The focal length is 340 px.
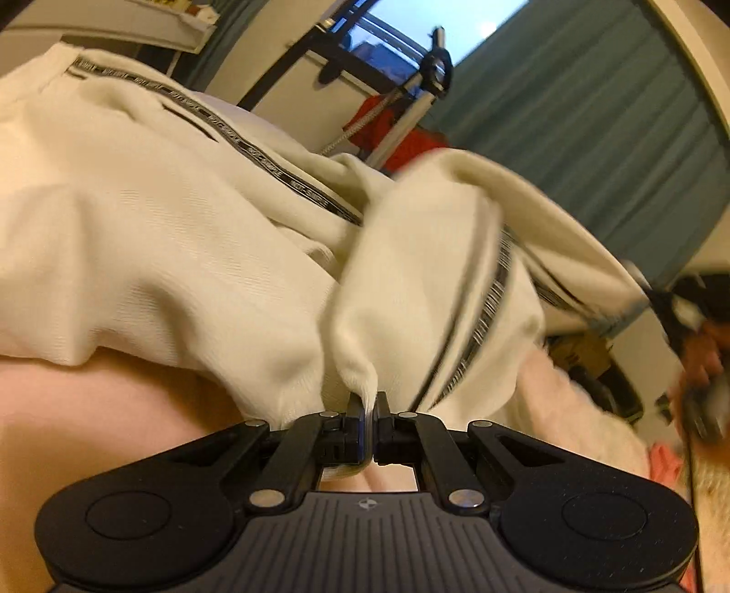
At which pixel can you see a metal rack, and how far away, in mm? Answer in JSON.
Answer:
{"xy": [414, 116], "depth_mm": 861}

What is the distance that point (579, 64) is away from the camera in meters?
1.037

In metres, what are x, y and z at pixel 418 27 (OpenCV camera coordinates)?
(0.244, -1.394, 1.192)

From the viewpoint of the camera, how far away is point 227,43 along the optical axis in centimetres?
105.8

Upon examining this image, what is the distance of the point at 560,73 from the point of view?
1090mm

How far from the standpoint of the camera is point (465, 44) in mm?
1205

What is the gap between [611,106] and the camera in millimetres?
1094

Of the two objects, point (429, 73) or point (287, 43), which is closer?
point (429, 73)

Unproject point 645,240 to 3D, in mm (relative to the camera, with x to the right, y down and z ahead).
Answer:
(1478, -400, 1333)

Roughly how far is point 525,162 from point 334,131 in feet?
2.883

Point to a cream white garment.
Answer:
(173, 218)

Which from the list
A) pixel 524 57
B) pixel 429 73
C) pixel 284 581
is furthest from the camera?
pixel 524 57

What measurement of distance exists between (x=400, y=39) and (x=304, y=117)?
0.627 meters

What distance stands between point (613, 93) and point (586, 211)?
0.664 metres

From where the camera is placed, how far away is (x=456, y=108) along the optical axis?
4.130 feet

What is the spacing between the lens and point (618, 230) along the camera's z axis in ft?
4.424

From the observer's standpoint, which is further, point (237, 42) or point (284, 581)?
point (237, 42)

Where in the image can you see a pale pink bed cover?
(91, 411)

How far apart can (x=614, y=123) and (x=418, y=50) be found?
1.024 meters

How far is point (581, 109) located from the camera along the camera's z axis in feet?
3.772
